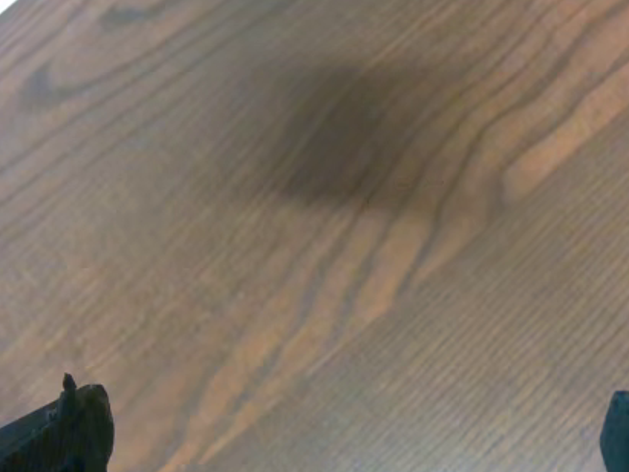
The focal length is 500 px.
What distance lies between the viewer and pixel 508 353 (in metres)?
0.249

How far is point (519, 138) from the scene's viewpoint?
0.272 metres

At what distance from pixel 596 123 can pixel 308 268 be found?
18.0cm

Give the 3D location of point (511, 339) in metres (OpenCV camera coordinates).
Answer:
(0.103, 0.054, 0.250)

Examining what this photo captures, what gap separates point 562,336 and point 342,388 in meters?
0.118

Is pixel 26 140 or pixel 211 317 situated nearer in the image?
pixel 211 317

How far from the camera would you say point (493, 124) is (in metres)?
0.278

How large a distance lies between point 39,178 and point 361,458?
10.74 inches

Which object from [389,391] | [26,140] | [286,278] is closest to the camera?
[389,391]

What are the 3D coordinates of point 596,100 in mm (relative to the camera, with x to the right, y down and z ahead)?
(158, -76, 267)

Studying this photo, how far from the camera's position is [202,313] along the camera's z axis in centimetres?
29.5

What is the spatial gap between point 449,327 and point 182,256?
162 mm

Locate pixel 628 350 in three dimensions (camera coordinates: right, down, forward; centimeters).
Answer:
(15.8, 5.7, 23.5)

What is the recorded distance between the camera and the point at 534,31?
28.5 centimetres

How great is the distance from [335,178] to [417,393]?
12.9 centimetres

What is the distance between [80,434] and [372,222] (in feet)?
0.692

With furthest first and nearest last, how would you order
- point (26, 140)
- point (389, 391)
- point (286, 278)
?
point (26, 140), point (286, 278), point (389, 391)

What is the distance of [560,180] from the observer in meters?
0.262

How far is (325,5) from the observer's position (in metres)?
0.322

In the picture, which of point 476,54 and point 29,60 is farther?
point 29,60

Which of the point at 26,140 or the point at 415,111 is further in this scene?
the point at 26,140

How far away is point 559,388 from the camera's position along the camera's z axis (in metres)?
0.239

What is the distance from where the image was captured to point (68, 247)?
327 mm
